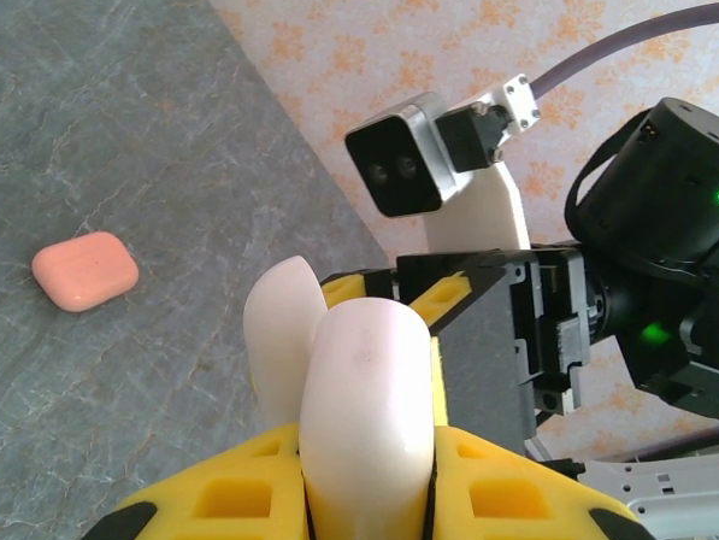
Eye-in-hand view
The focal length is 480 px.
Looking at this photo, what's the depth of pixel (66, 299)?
11.3 inches.
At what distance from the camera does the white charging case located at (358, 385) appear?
2.6 inches.
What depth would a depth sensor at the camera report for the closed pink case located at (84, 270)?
11.7 inches.
